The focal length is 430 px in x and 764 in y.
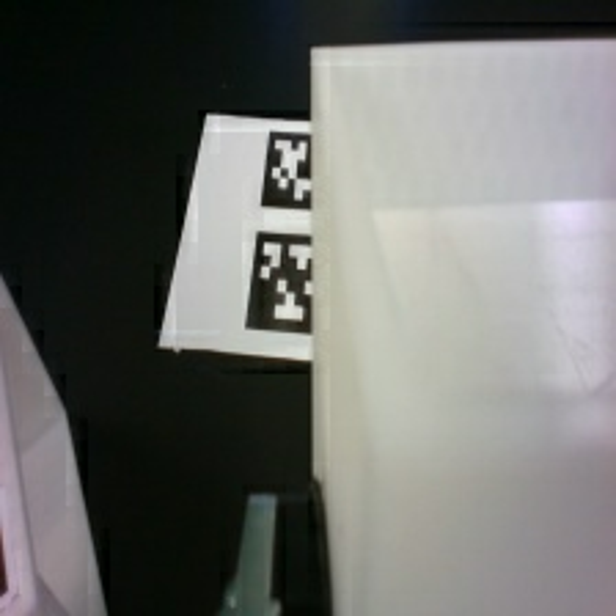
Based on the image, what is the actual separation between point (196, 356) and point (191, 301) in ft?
0.09

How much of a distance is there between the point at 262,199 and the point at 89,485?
15.1 centimetres

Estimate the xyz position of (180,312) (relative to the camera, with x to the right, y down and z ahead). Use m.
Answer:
(-0.085, 0.003, 0.279)

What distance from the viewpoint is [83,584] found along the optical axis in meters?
0.22

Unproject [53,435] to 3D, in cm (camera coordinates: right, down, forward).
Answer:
(-14.4, 4.2, 24.3)

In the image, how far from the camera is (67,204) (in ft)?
1.04

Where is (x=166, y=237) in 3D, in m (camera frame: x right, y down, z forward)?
(-0.102, -0.026, 0.303)

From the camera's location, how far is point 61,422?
24.9 centimetres

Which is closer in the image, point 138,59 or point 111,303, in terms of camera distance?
point 111,303

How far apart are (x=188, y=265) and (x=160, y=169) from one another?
6.4 centimetres

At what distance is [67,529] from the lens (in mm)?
227

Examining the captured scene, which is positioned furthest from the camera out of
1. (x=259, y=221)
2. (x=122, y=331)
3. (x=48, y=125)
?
(x=48, y=125)

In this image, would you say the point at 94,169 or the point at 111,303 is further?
the point at 94,169

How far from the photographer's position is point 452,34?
38.8 cm

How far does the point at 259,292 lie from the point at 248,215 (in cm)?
4.2

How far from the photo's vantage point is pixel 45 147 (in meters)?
0.34

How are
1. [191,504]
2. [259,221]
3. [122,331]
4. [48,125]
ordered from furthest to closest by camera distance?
[48,125] > [259,221] > [122,331] > [191,504]

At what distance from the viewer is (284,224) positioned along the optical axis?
305 millimetres

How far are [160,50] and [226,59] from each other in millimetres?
60

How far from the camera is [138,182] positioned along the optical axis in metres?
0.32

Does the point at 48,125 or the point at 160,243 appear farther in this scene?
the point at 48,125

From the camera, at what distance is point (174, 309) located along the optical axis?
28.0cm

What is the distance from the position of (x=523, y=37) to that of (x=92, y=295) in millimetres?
369
